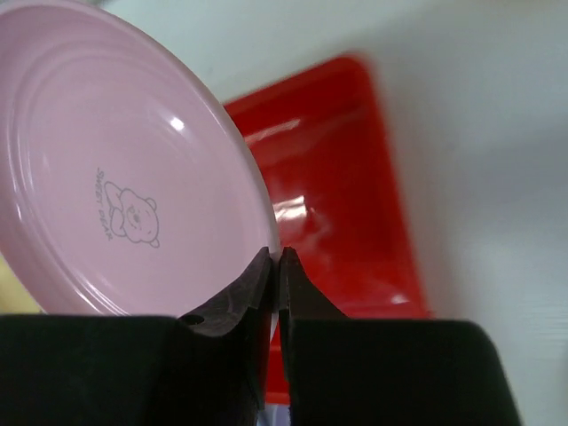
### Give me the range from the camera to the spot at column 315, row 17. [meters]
~0.35 m

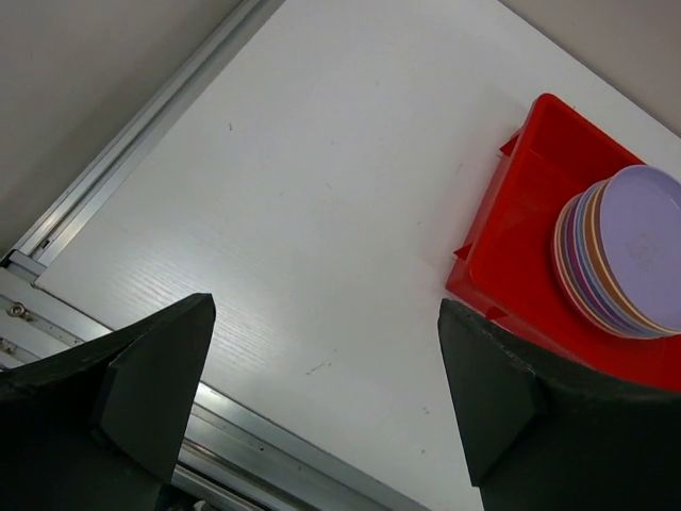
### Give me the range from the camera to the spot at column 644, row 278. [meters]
~0.48 m

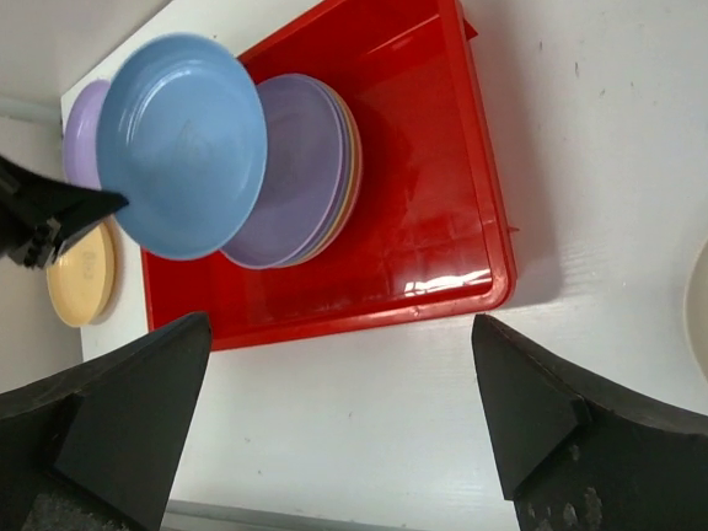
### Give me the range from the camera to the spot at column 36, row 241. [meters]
~0.40 m

